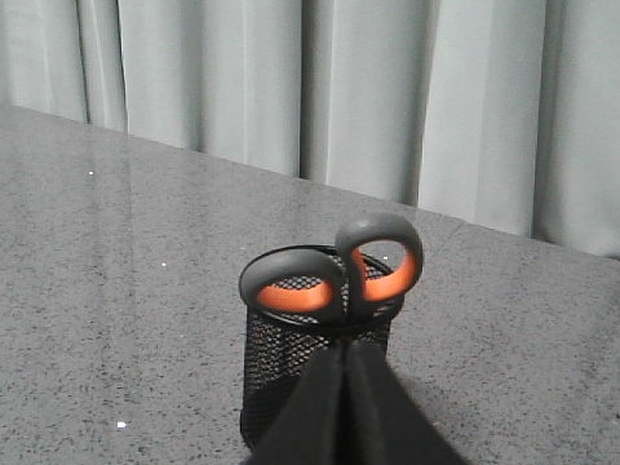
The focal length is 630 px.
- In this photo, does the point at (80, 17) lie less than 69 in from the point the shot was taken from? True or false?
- true
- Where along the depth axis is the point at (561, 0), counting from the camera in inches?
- 24 in
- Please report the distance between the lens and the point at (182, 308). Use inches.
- 19 in
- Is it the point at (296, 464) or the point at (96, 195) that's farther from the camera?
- the point at (96, 195)
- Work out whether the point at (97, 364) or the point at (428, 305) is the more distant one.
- the point at (428, 305)
